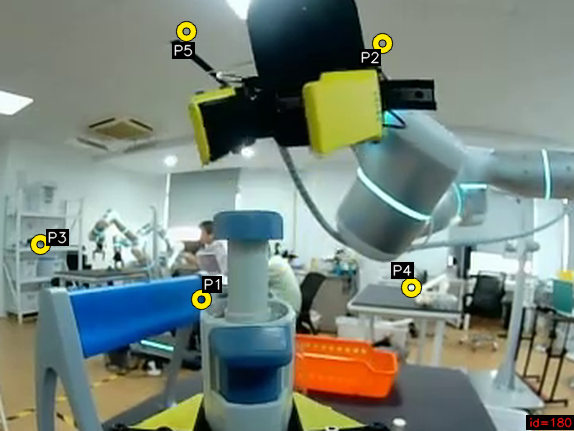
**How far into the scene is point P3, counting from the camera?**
3.82 meters or so.

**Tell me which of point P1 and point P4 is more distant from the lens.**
Point P4 sits farther back.

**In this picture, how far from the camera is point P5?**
Depth: 2.17 meters.

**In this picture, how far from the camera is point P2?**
Its depth is about 2.34 meters.

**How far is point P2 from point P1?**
The distance is about 2.54 meters.

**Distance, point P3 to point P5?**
Looks like 3.62 meters.

